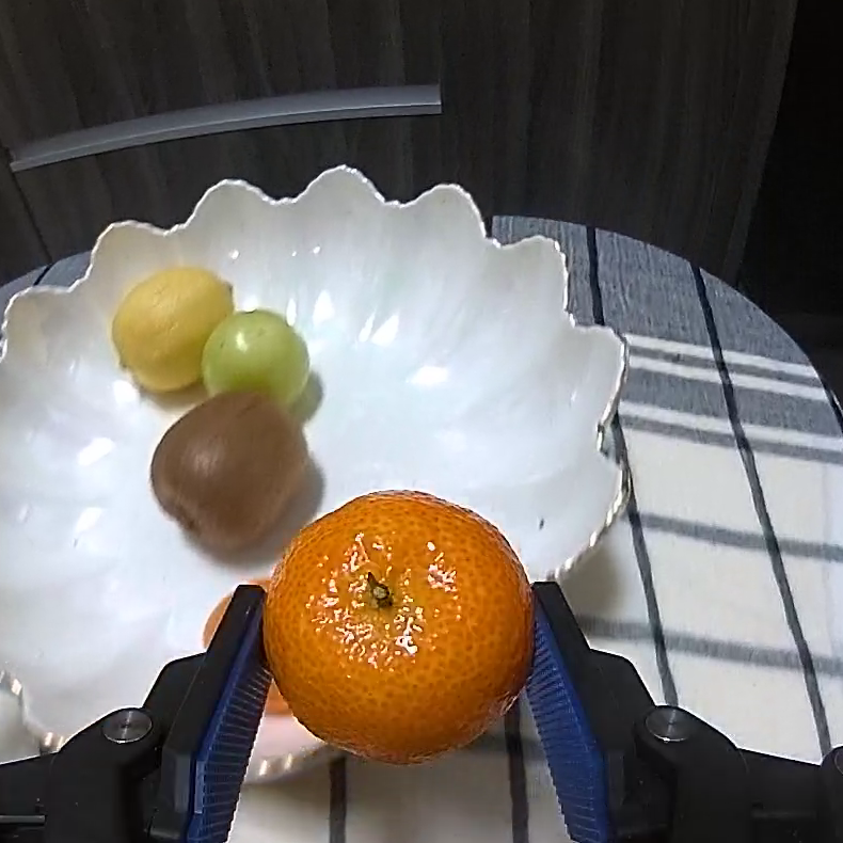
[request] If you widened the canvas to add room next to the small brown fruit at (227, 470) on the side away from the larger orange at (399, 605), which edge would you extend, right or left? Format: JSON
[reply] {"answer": "left"}
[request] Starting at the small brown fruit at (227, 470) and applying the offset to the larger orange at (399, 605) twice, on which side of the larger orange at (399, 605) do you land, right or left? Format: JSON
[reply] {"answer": "right"}
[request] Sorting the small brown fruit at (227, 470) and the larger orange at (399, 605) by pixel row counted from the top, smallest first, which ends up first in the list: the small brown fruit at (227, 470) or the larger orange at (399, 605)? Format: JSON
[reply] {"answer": "the small brown fruit"}
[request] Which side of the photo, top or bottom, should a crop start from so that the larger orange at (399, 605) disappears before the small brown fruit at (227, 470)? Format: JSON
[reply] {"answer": "bottom"}
